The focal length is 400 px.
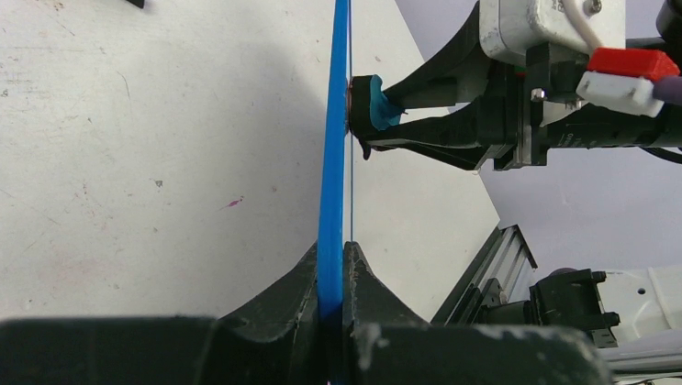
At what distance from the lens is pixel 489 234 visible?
0.646 meters

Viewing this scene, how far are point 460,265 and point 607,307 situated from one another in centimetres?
17.6

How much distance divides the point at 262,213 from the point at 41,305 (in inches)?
5.86

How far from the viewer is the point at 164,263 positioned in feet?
0.780

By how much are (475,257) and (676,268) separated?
24.1 cm

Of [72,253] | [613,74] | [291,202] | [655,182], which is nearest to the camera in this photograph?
[613,74]

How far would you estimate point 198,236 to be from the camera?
26.1 cm

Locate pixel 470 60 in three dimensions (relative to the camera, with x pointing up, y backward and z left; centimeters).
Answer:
(6.8, -20.5, -6.7)

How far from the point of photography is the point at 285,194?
1.094 ft

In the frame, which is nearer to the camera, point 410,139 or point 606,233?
point 410,139

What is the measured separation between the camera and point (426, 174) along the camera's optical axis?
0.547 metres

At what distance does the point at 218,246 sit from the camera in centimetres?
26.9

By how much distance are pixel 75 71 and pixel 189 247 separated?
12.5cm

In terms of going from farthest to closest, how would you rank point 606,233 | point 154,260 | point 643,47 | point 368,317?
1. point 606,233
2. point 154,260
3. point 643,47
4. point 368,317

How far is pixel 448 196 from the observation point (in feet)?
1.892

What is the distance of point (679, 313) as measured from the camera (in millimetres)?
361

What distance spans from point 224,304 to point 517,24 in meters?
0.224

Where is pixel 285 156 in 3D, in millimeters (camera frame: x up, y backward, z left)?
(32, -351, 48)

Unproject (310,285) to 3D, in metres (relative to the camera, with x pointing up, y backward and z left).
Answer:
(-0.023, -0.098, 0.007)

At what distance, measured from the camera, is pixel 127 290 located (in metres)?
0.217

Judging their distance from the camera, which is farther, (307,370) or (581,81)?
(581,81)

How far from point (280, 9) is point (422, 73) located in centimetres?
25.4
